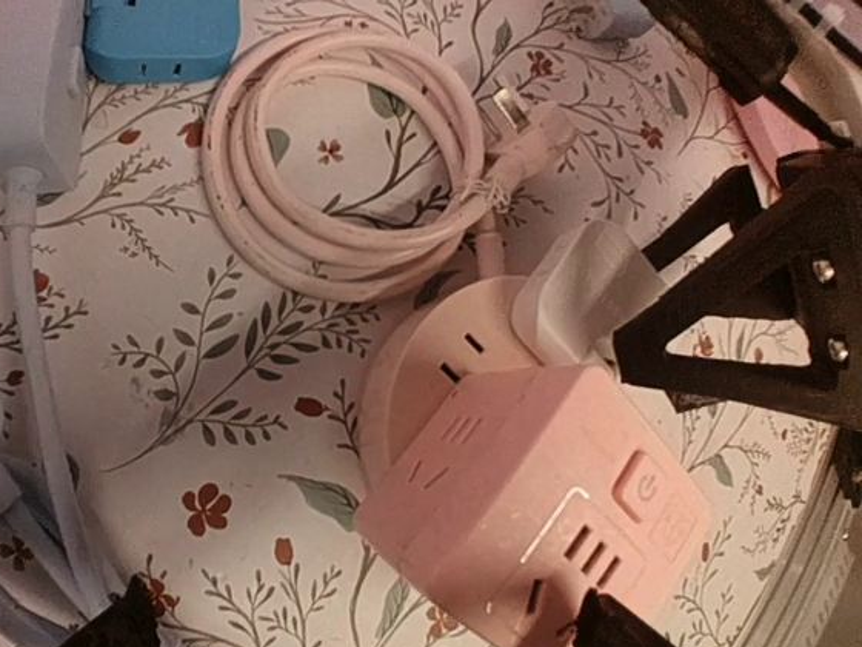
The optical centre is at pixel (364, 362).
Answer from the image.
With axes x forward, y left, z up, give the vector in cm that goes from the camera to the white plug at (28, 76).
(11.3, 9.6, 8.2)
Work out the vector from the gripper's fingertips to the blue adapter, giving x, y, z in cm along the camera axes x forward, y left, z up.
(5.2, 7.8, 16.3)
